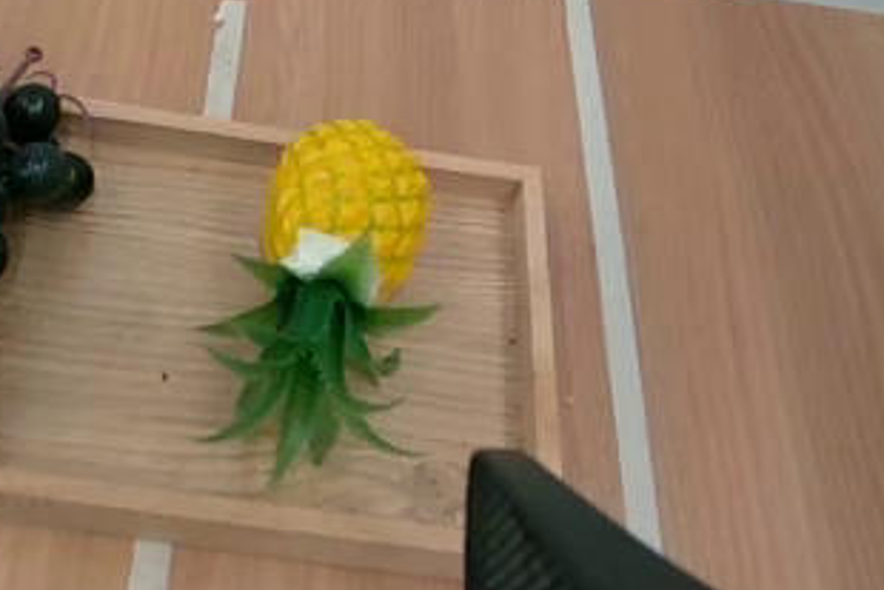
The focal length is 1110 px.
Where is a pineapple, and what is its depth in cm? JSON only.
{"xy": [349, 195], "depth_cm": 36.2}
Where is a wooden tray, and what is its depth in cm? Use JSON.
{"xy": [89, 386], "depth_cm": 37.3}
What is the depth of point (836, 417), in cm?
41.1
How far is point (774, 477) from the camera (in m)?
0.393
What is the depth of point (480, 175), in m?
0.429
